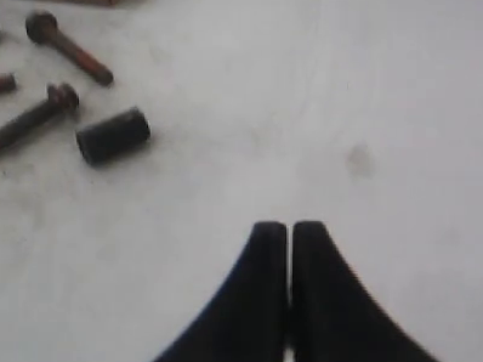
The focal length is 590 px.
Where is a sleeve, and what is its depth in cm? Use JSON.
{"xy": [114, 136], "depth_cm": 32.7}
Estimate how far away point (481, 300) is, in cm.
27.1
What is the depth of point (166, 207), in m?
0.303
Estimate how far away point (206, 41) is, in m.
0.410
